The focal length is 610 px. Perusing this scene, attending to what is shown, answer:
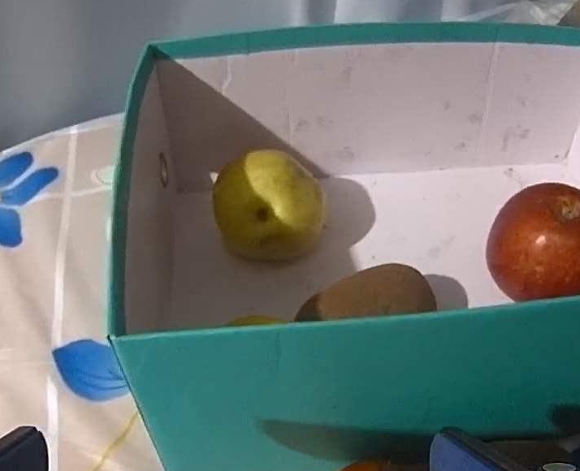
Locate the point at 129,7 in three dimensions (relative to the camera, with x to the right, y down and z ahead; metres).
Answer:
(-0.118, -0.175, 0.427)

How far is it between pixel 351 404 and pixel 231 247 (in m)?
0.139

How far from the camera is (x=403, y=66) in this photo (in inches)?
13.57

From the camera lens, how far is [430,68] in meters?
0.347

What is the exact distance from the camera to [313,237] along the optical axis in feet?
1.046

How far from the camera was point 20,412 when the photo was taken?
0.884ft

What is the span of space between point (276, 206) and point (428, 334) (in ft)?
0.460

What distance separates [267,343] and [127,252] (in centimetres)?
6.9

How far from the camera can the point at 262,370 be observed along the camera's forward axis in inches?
7.27

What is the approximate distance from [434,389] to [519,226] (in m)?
0.124

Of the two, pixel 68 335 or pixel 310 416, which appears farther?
pixel 68 335

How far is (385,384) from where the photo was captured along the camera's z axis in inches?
7.71

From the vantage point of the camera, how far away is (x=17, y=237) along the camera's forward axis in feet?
1.184

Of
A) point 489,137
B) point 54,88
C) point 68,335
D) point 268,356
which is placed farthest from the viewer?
point 54,88

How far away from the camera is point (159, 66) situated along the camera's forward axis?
1.053 feet

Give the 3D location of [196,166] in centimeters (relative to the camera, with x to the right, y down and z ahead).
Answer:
(-5.7, -4.3, 37.3)

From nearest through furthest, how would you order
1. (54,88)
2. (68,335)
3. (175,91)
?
(68,335), (175,91), (54,88)

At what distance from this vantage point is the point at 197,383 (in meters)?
0.187

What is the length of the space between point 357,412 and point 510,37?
0.814 feet

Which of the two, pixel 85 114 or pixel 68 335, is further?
pixel 85 114

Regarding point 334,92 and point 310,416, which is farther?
point 334,92

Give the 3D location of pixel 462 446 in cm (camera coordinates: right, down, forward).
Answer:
(3.6, 4.3, 11.7)

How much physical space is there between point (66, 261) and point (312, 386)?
209mm
